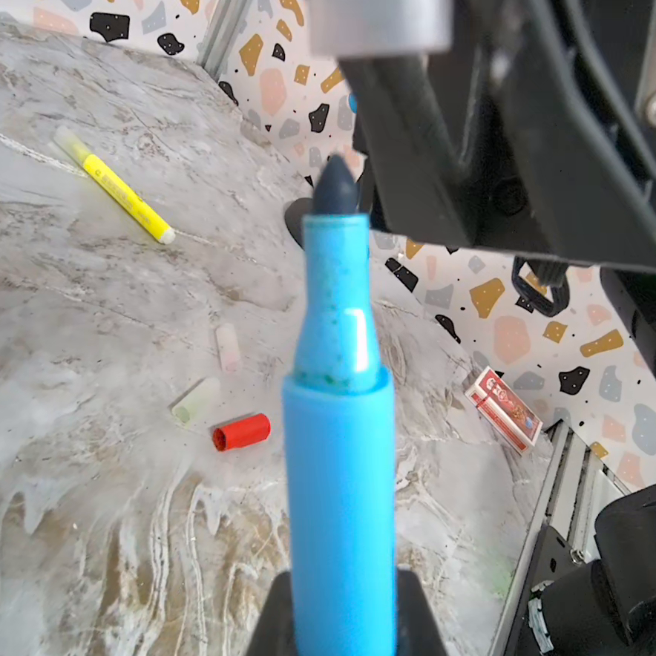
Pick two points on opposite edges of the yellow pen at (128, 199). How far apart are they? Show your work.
Physical size ≈ 14.9 cm
Opposite edges: (56, 130), (172, 241)
Size in pixels = sqrt((172 - 56)^2 + (241 - 130)^2) = 161 px
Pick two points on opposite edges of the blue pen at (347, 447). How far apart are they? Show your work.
Physical size ≈ 1.3 cm
Opposite edges: (284, 449), (394, 446)
Size in pixels = sqrt((394 - 284)^2 + (449 - 446)^2) = 110 px
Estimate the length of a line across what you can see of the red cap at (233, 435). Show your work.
Physical size ≈ 3.9 cm
Opposite edges: (213, 443), (269, 423)
Size in pixels = sqrt((269 - 213)^2 + (443 - 423)^2) = 59 px
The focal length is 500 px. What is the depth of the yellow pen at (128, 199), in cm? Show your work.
Distance = focal length * physical size / size in pixels = 500 * 14.9 / 161 = 46.3 cm
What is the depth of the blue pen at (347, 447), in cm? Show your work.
Distance = focal length * physical size / size in pixels = 500 * 1.3 / 110 = 5.9 cm
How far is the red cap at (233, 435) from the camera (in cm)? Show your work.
Distance = focal length * physical size / size in pixels = 500 * 3.9 / 59 = 33.1 cm
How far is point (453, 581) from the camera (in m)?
0.380
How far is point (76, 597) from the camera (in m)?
0.237
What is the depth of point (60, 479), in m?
0.266
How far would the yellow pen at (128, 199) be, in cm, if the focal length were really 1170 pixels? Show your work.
Distance = focal length * physical size / size in pixels = 1170 * 14.9 / 161 = 108.3 cm
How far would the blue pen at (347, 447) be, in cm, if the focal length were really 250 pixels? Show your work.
Distance = focal length * physical size / size in pixels = 250 * 1.3 / 110 = 3.0 cm
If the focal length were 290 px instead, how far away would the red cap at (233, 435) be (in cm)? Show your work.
Distance = focal length * physical size / size in pixels = 290 * 3.9 / 59 = 19.2 cm
